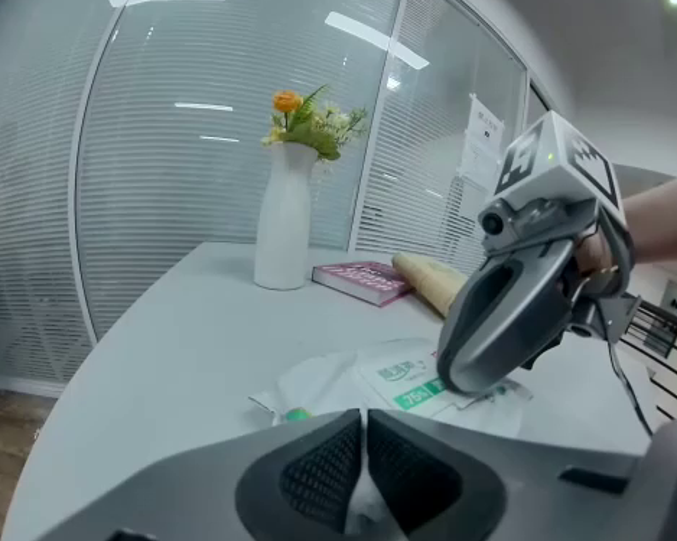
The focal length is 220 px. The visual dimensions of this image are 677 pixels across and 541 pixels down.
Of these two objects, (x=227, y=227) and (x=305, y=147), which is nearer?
(x=305, y=147)

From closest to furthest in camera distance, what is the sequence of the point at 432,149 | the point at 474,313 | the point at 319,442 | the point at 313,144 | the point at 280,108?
the point at 319,442, the point at 474,313, the point at 280,108, the point at 313,144, the point at 432,149

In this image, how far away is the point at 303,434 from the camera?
7.0cm

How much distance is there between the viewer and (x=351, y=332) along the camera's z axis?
264mm

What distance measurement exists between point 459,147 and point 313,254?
98.1cm

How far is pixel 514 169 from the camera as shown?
12.0 cm

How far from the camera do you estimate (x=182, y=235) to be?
0.706 meters

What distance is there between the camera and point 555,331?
2.98 inches

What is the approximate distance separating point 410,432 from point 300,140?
37.5cm

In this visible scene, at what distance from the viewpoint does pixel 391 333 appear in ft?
0.893

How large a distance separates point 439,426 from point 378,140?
1001mm

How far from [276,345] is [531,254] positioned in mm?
231

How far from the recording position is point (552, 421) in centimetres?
12.1

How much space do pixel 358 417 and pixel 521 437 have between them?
0.515 ft

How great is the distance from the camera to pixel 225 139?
0.676m

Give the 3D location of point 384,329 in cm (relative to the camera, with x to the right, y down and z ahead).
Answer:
(6.2, 8.0, 28.2)

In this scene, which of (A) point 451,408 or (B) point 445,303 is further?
(B) point 445,303

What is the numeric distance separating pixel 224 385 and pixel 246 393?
2.0cm

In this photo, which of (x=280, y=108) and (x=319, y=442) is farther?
(x=280, y=108)

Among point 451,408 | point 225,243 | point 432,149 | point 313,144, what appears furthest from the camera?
point 432,149

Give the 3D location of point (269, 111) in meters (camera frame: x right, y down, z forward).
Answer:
(-0.251, -0.564, 0.695)

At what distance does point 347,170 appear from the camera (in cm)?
84.8

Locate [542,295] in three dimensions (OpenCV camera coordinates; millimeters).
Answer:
(96, 8, 77)
